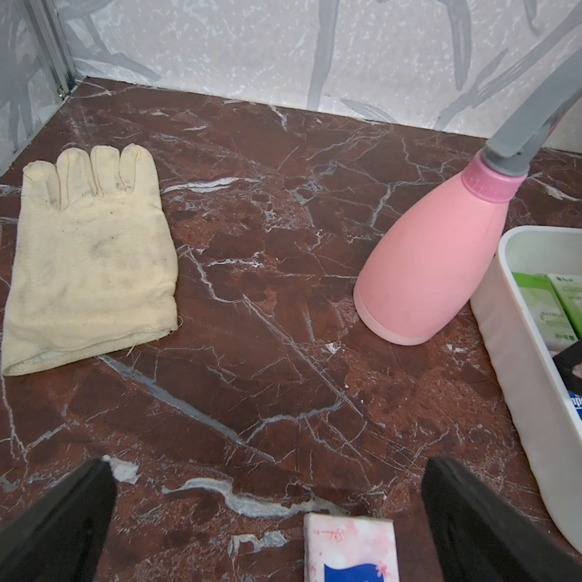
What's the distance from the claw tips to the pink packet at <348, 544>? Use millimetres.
134

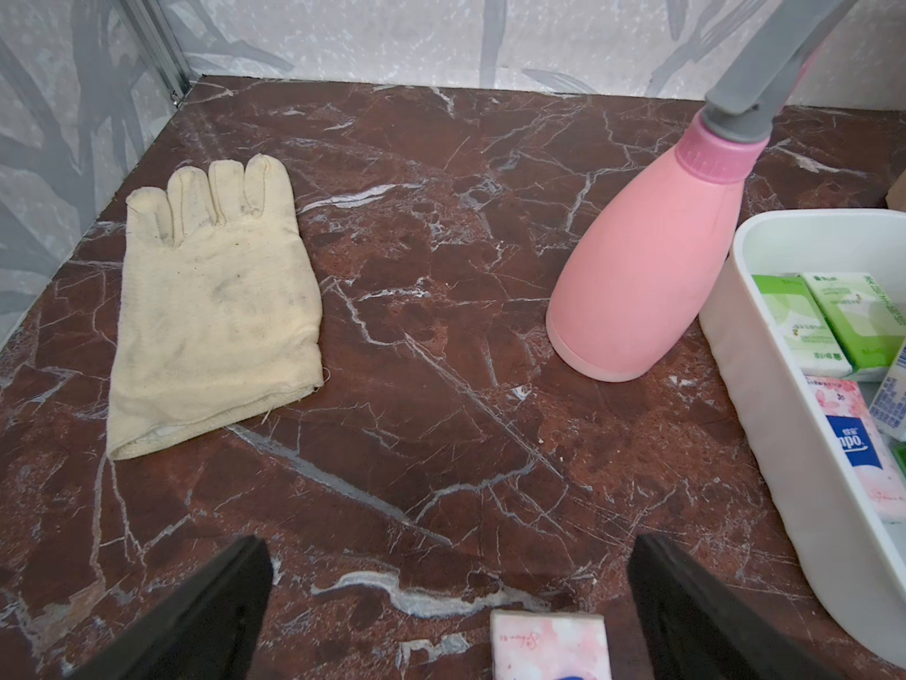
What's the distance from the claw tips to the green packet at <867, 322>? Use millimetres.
323

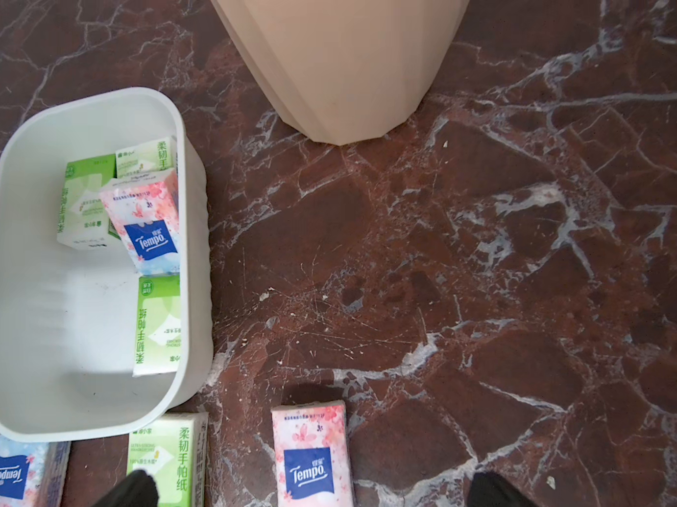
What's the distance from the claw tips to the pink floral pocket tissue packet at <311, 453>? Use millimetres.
141

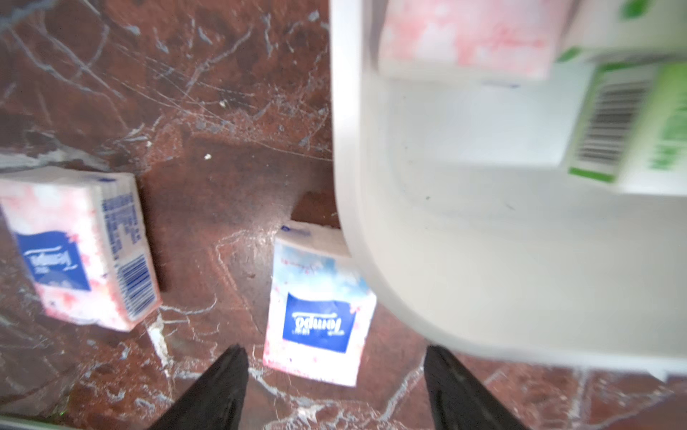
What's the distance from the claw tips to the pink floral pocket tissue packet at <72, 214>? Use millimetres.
126

